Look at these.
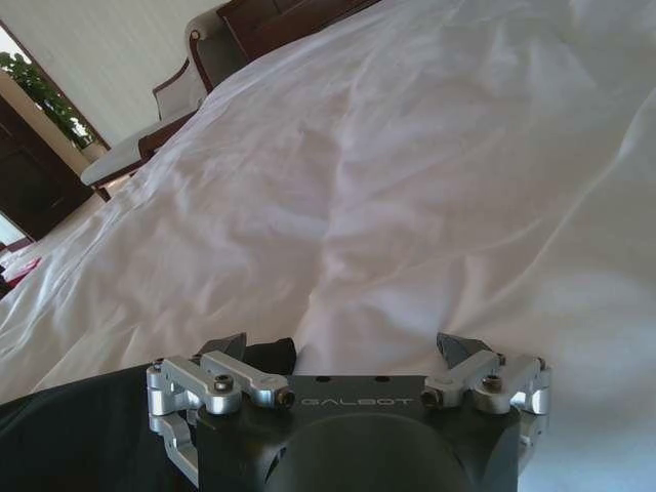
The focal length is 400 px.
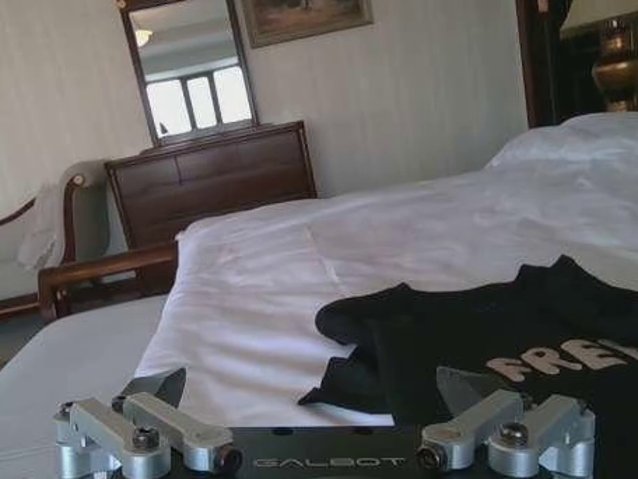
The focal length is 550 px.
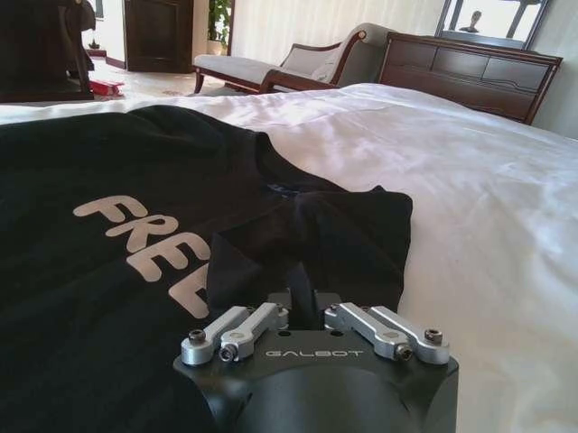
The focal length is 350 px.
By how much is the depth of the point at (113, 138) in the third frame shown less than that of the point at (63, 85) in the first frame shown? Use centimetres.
347.5 cm

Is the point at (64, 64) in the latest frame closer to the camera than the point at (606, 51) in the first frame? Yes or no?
no

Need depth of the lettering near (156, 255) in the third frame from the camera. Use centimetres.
24.3 cm

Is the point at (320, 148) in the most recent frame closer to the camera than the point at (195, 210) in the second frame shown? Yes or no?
yes

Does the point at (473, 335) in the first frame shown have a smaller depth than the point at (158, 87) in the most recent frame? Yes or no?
yes

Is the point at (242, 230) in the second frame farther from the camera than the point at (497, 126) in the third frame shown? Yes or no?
yes

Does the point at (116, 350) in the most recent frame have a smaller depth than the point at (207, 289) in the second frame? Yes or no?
yes

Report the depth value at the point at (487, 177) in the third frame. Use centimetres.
51.8 cm

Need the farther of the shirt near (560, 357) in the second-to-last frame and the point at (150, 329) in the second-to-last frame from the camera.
the point at (150, 329) in the second-to-last frame

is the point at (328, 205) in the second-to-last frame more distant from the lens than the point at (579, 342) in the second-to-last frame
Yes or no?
yes

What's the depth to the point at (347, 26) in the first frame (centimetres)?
108.8 cm

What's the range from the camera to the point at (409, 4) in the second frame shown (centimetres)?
359.1 cm

